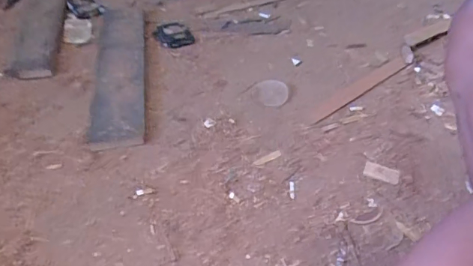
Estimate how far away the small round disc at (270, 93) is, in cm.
97.4
